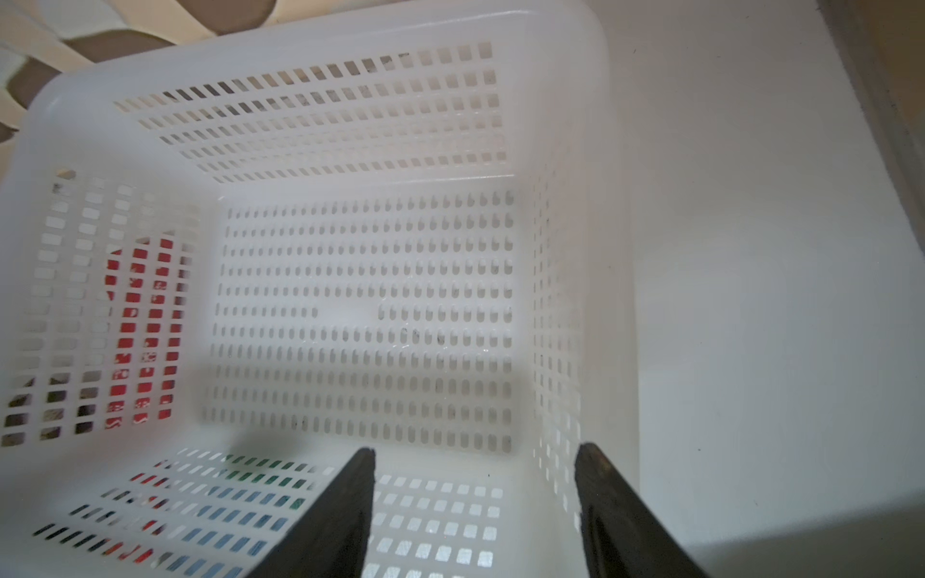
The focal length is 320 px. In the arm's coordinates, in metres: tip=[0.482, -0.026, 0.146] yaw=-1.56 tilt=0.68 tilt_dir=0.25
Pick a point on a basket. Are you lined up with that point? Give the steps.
Basket: pixel (306, 221)
Where the gripper would land if lowered vertically: (500, 406)
Gap right in the image ≈ -0.153 m
Gap up in the image ≈ 0.128 m
Image right, in the arm's axes = (cos(yaw), sin(yaw)) = (cos(-1.56), sin(-1.56)) = (0.011, -1.000)
Image up, in the arm's axes = (-sin(yaw), cos(yaw)) = (1.000, 0.011)
Move = gap right × image right + gap up × image up = -0.153 × (0.011, -1.000) + 0.128 × (1.000, 0.011) = (0.126, 0.154) m
Goal = tip + move = (0.482, -0.026) + (0.126, 0.154) = (0.608, 0.128) m
Distance to move = √(0.126² + 0.154²) = 0.199 m
Lined up (within 0.02 m)? 0.199 ≥ 0.02, so no
